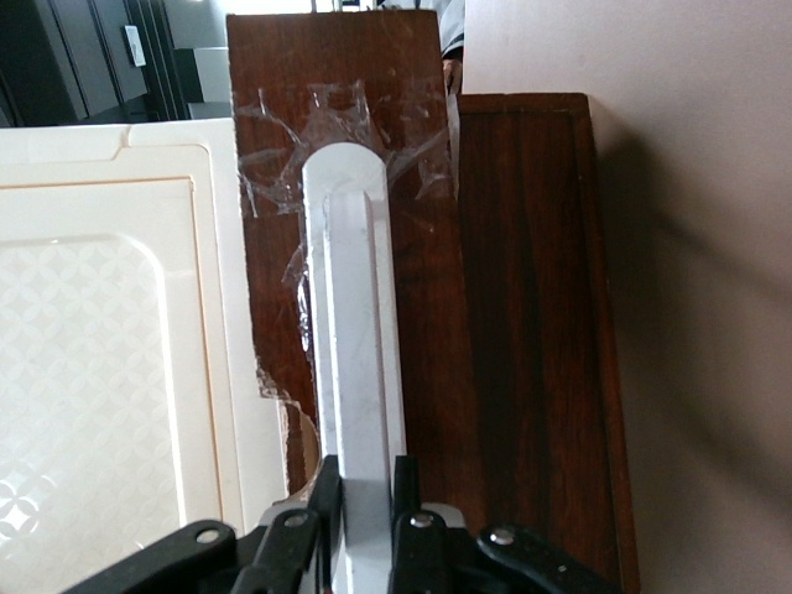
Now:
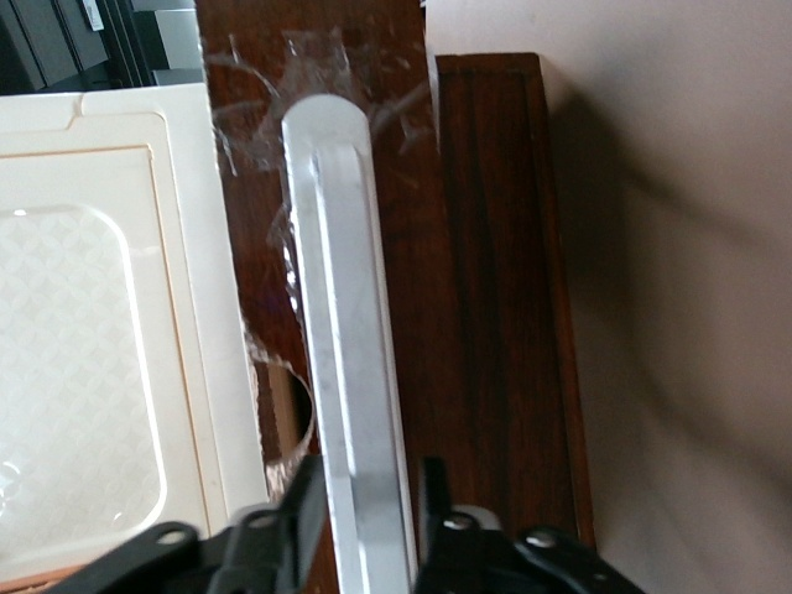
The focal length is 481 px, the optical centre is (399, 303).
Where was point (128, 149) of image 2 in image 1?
[170, 180]
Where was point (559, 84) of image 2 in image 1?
[610, 125]
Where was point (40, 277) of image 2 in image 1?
[74, 306]
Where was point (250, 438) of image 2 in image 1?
[277, 483]
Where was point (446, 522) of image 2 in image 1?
on the gripper
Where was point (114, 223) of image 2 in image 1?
[151, 253]
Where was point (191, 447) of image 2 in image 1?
[214, 489]
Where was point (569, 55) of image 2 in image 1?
[623, 96]
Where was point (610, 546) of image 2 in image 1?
out of view
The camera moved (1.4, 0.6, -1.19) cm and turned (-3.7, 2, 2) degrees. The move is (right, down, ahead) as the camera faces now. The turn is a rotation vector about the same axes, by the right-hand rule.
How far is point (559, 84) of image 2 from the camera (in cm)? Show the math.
Match in image 1: (610, 125)
Lens distortion: small
With the camera's turn undone = (610, 125) rotated by (3.7, -2, -2) degrees = (589, 85)
Parallax in x = 589 - 559 = 30 px
Pixels from centre = 589 - 399 = 190 px
Depth = (focal length * move right - pixels from centre * move ahead) / parallax = (481 * 1.4 - 190 * (-1.19)) / 30 = (673.4 - (-226.1)) / 30 = 899.5 / 30 = 30.0 cm
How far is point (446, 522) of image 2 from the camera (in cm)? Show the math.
Match in image 1: it moves with the camera, so can't triangulate
Depth ~ 11.5 cm
